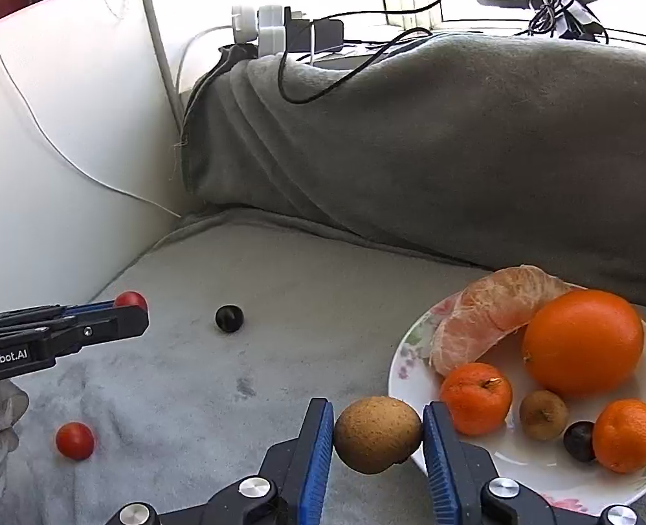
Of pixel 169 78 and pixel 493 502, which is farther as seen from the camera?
pixel 169 78

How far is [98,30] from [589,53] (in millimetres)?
529

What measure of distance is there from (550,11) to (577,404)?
0.327 metres

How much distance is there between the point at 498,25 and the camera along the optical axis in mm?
797

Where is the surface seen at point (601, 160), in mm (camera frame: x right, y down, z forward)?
(185, -77, 217)

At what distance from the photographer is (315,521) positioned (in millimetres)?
75

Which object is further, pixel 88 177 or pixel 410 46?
pixel 88 177

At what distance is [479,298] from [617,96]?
0.166m

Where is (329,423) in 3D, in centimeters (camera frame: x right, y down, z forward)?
(0.1, 4.7, 11.0)

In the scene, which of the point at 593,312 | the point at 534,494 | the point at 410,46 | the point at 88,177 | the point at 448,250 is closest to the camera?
the point at 534,494

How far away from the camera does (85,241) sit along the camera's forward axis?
454 millimetres

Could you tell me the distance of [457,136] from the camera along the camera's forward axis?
0.881 ft

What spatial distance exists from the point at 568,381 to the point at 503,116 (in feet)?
0.581

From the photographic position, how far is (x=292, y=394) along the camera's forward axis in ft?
0.865

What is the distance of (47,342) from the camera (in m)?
0.157

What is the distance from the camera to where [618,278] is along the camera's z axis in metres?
0.253

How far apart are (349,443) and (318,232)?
1.138ft

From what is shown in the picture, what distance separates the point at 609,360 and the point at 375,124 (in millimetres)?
239

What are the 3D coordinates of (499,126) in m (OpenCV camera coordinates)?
(0.118, -0.098, 0.246)

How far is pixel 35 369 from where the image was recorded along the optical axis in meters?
0.150

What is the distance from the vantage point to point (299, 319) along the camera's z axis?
331 millimetres

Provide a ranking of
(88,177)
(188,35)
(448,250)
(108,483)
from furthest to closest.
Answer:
(188,35) > (88,177) > (448,250) > (108,483)

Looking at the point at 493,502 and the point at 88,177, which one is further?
the point at 88,177
